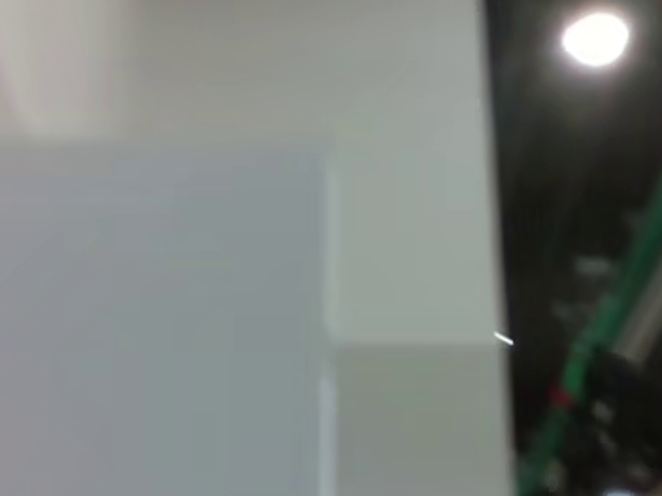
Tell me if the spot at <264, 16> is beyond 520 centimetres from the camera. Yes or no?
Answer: No.
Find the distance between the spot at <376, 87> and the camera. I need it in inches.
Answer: Around 90.6 inches.
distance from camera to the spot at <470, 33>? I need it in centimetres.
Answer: Around 243.5 centimetres.
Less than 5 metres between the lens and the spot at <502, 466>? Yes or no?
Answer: Yes.
